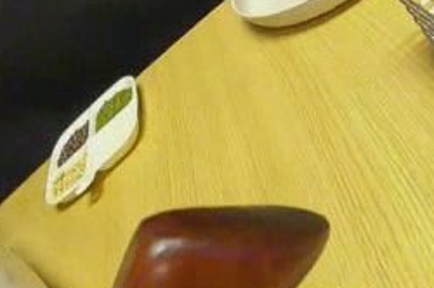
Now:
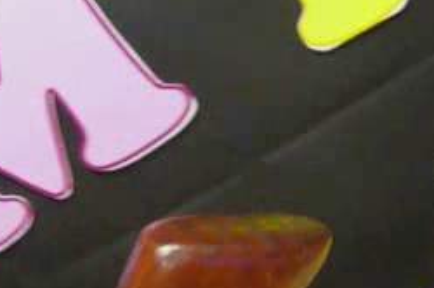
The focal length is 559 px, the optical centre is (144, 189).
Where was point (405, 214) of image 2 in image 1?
out of view
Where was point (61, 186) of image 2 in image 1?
out of view
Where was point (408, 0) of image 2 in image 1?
out of view
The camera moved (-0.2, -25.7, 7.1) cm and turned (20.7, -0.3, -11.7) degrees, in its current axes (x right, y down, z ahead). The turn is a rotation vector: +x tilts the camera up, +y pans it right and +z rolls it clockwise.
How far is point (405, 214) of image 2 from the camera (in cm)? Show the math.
Match in image 1: out of view, so can't triangulate
Estimated depth ≈ 65.7 cm
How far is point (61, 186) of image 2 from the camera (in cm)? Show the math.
Match in image 1: out of view, so can't triangulate
Estimated depth ≈ 65.2 cm
